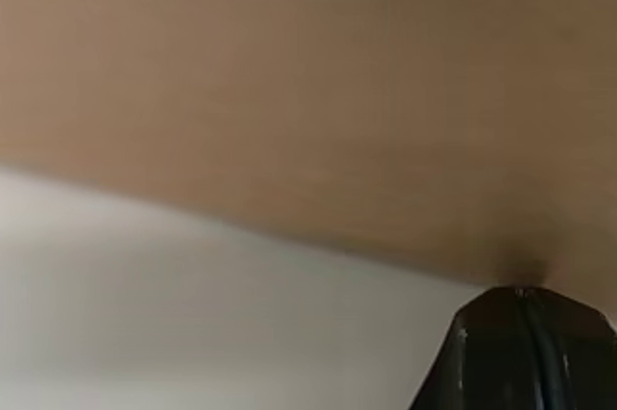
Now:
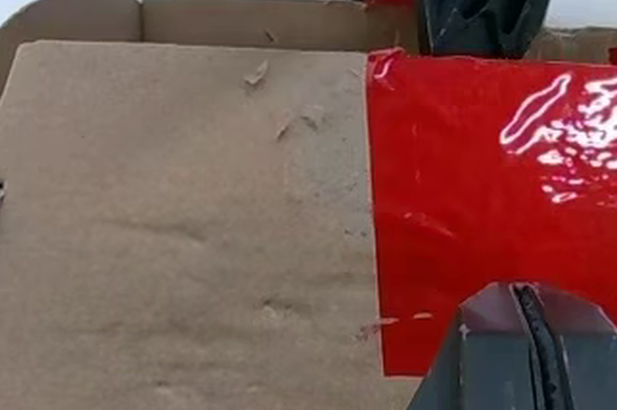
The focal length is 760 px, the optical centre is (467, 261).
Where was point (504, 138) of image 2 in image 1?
out of view
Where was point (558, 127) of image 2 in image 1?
out of view
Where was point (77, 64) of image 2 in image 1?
out of view
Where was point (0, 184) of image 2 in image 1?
out of view
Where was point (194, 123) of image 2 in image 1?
out of view
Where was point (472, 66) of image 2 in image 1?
out of view
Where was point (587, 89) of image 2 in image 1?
out of view
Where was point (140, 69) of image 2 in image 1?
out of view
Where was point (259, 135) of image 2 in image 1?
out of view
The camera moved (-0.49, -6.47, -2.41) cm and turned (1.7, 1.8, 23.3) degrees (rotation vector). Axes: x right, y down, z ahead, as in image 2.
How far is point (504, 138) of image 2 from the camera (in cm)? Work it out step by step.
Same point in image 1: out of view, so can't triangulate
Depth ~ 12.5 cm
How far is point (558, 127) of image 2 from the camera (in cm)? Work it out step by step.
Same point in image 1: out of view, so can't triangulate
Depth ~ 12.8 cm
